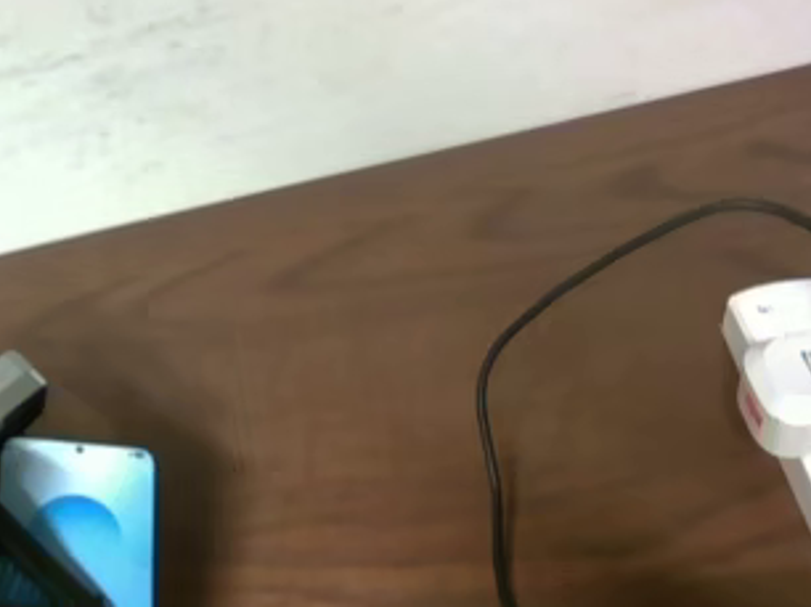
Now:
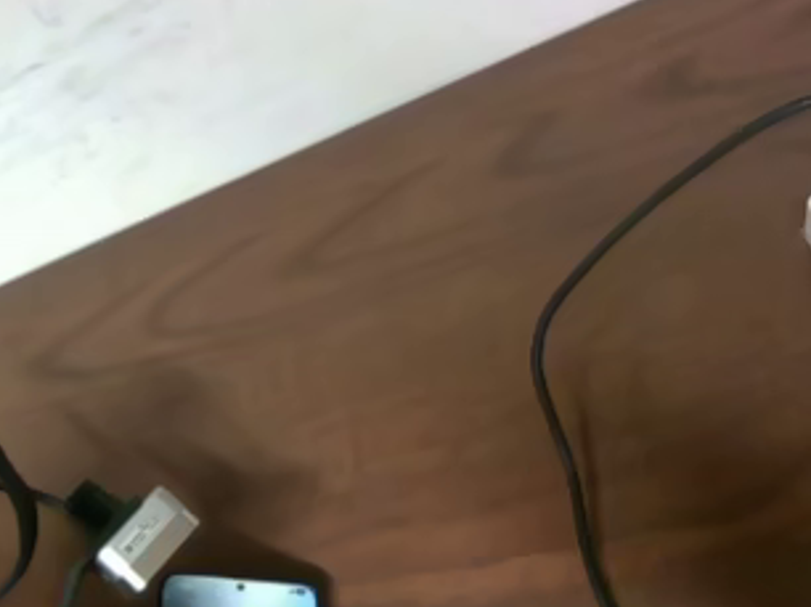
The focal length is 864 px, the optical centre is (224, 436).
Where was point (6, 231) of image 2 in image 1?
[16, 205]
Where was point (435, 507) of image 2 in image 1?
[371, 510]
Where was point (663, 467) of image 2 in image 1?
[573, 504]
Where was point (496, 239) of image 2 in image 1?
[463, 290]
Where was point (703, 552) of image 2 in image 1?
[595, 579]
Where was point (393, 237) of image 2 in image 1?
[372, 272]
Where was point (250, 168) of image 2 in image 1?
[253, 190]
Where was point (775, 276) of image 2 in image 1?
[692, 360]
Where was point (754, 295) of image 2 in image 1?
[672, 373]
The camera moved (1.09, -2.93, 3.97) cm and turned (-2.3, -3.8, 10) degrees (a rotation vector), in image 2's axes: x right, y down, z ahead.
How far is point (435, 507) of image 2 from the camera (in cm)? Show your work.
Same point in image 1: (371, 510)
Lens distortion: small
Corrected for the turn = (371, 510) rotated by (2.3, 3.8, -10) degrees = (438, 444)
Shift in y = 444 - 507 = -63 px
Pixels from centre = 444 - 436 = 8 px
Depth = (focal length * move down - pixels from centre * move ahead) / shift = (864 * (-2.93) - 8 * 3.97) / (-63) = (-2531.52 - 31.76) / (-63) = -2563.28 / (-63) = 40.7 cm
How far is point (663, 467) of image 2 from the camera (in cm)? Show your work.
Same point in image 1: (573, 504)
Lens distortion: small
Corrected for the turn = (573, 504) rotated by (2.3, 3.8, -10) degrees = (645, 402)
Shift in y = 402 - 467 = -65 px
Pixels from centre = 402 - 436 = -34 px
Depth = (focal length * move down - pixels from centre * move ahead) / shift = (864 * (-2.93) - (-34) * 3.97) / (-65) = (-2531.52 - (-134.98)) / (-65) = -2396.54 / (-65) = 36.9 cm
